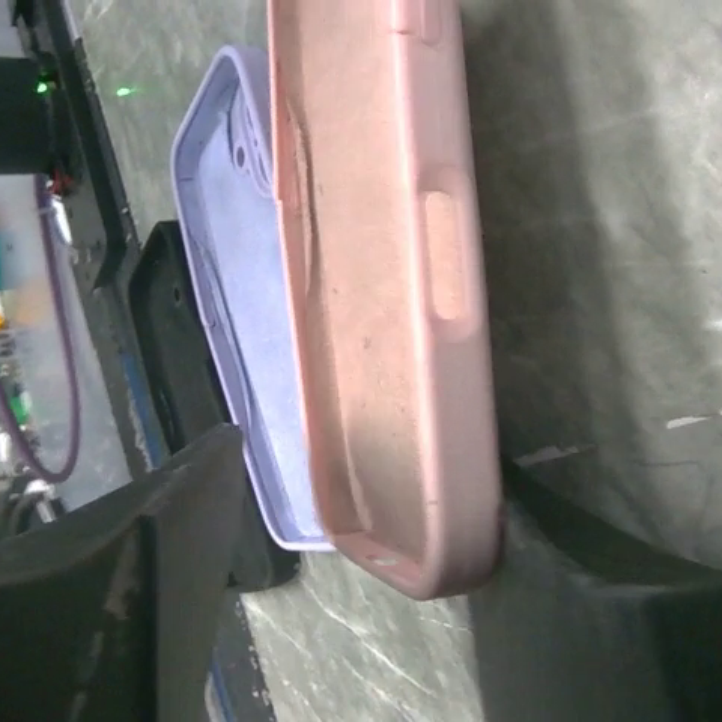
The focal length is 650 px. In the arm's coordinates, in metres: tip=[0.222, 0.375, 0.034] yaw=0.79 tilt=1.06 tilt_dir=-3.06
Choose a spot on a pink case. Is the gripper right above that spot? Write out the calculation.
Pink case: at (348, 251)
Spot straight below the gripper: (346, 439)
Offset right in the picture ≈ 0.006 m
Offset up in the picture ≈ 0.044 m
Picture right, in the arm's axes = (cos(yaw), sin(yaw)) = (cos(0.79), sin(0.79)) = (0.704, 0.710)
Picture up, in the arm's axes = (-sin(yaw), cos(yaw)) = (-0.710, 0.704)
Move = offset right × picture right + offset up × picture up = 0.006 × (0.704, 0.710) + 0.044 × (-0.710, 0.704) = (-0.027, 0.035) m
Goal = tip + move = (0.222, 0.375) + (-0.027, 0.035) = (0.195, 0.410) m
Length of the move = √((-0.027)² + 0.035²) = 0.044 m
Lined up (within 0.02 m)? 0.044 ≥ 0.02, so no
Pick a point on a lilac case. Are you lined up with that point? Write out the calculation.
Lilac case: at (224, 194)
Spot straight below the gripper: (346, 439)
Offset right in the picture ≈ -0.104 m
Offset up in the picture ≈ 0.052 m
Picture right, in the arm's axes = (cos(yaw), sin(yaw)) = (cos(0.79), sin(0.79)) = (0.704, 0.710)
Picture up, in the arm's axes = (-sin(yaw), cos(yaw)) = (-0.710, 0.704)
Move = offset right × picture right + offset up × picture up = -0.104 × (0.704, 0.710) + 0.052 × (-0.710, 0.704) = (-0.110, -0.037) m
Goal = tip + move = (0.222, 0.375) + (-0.110, -0.037) = (0.112, 0.338) m
Length of the move = √((-0.110)² + (-0.037)²) = 0.116 m
Lined up (within 0.02 m)? 0.116 ≥ 0.02, so no
